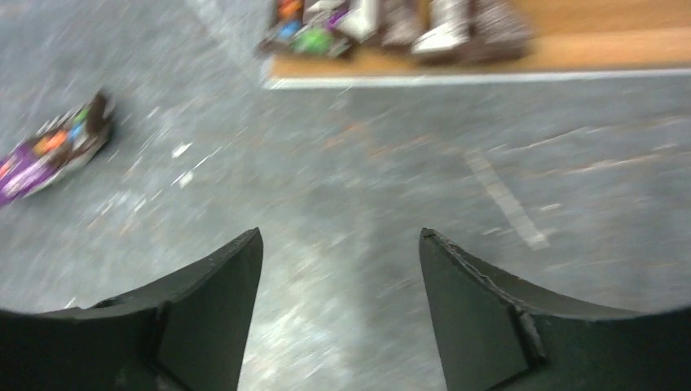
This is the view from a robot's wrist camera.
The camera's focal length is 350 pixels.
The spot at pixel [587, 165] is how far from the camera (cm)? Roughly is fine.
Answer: Around 20 cm
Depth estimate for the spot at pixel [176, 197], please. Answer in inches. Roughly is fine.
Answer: Around 10 in
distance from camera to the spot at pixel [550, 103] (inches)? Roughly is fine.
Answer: Around 8 in
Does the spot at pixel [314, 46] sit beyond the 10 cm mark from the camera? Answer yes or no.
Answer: Yes
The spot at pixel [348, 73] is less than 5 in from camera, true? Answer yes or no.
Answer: No
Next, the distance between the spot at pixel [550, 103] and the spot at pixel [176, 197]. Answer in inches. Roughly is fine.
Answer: Around 10 in
